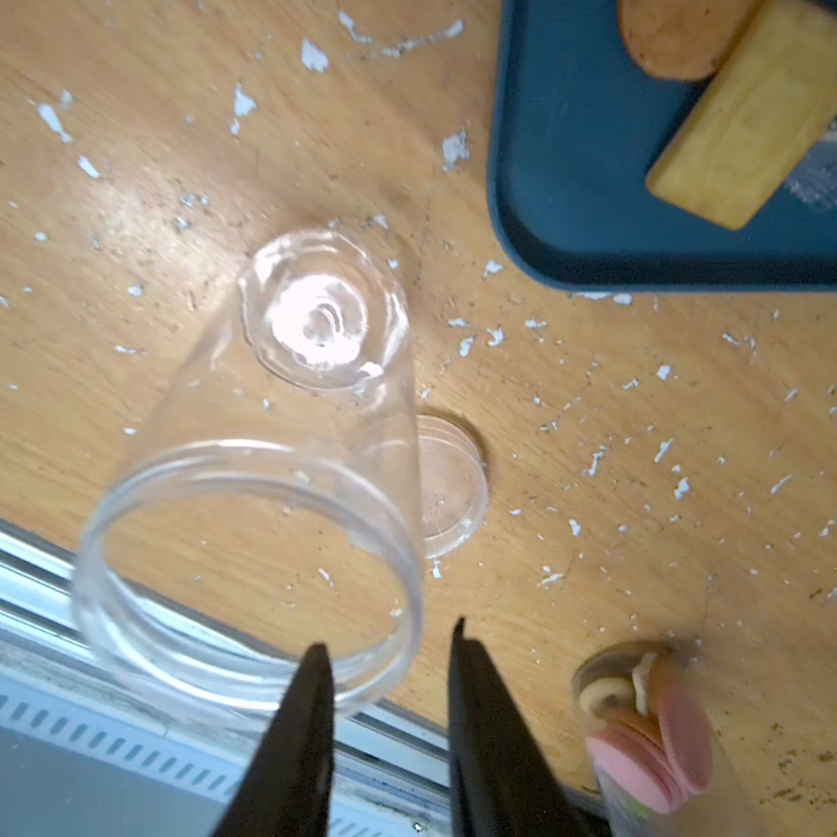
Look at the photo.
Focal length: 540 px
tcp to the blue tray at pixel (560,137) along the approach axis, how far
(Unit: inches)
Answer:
4.7 inches
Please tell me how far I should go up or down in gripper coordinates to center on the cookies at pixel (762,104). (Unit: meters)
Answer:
up 0.081 meters
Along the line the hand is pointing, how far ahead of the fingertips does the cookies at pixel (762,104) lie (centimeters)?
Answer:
10.9 centimeters
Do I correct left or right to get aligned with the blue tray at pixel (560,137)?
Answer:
right
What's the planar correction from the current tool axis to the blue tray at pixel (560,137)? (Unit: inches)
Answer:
right 2.1 inches; up 2.8 inches
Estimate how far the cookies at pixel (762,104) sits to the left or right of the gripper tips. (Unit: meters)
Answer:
right 0.108 meters
